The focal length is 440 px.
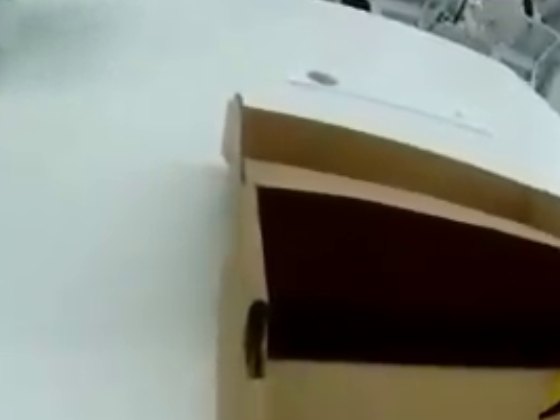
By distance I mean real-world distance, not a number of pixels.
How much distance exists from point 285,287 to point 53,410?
0.130 metres

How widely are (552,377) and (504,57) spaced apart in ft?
10.276

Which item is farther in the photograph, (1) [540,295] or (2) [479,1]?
(2) [479,1]

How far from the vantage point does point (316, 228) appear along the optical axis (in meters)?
0.200

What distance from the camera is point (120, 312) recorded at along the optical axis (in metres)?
0.224

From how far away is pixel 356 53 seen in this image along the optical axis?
0.700m

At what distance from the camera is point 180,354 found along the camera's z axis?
21.4 centimetres

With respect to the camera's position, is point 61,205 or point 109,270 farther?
point 61,205

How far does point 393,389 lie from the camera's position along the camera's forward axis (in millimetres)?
217

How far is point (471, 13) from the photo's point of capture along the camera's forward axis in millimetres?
3314

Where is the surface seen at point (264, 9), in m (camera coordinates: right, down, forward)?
(-0.027, -0.397, 0.800)

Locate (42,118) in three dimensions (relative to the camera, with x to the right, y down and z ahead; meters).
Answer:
(-0.213, -0.096, 0.359)

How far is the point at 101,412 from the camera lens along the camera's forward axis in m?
0.178

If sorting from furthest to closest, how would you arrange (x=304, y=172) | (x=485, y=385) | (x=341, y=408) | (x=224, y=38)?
(x=224, y=38)
(x=304, y=172)
(x=485, y=385)
(x=341, y=408)

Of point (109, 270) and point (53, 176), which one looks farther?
point (53, 176)

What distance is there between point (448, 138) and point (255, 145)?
0.301m

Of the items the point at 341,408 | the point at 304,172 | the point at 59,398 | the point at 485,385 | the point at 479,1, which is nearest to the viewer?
the point at 59,398

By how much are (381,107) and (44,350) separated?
1.522ft

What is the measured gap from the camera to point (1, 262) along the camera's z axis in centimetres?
23.0

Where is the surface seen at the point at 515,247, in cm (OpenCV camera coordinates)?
(12.9, 1.4, 21.8)

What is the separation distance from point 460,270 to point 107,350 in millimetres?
192

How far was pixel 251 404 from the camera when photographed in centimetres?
11.4

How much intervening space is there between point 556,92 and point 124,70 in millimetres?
4190
